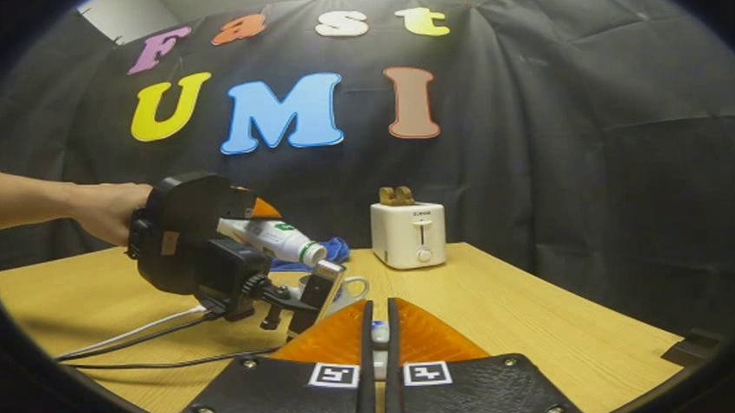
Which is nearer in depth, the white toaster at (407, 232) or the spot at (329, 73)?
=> white toaster at (407, 232)
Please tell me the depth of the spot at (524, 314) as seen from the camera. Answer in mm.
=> 259
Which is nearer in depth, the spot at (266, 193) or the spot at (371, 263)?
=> spot at (371, 263)
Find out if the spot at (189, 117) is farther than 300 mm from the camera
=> yep
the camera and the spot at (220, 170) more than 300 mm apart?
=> yep
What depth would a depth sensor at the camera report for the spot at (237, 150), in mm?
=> 662
